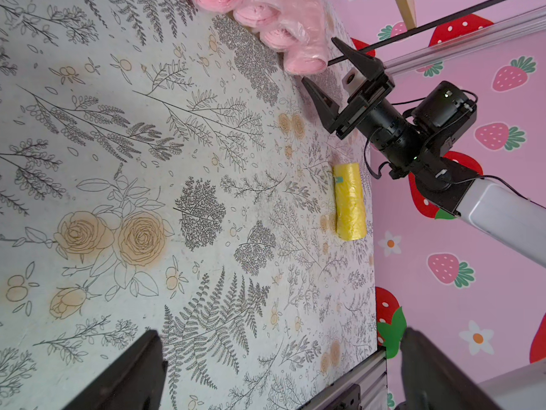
camera range to the pale pink roll at (257, 11) (cm): 30
camera range to the yellow roll at (351, 209) (cm): 50
the pale pink roll at (257, 11) lateral position vs fingertips (cm): 3 left
the pale pink roll at (257, 11) above/below tool axis (wrist cam) (cm): 11 up
the yellow roll at (351, 209) sideways distance from gripper (cm): 12 right
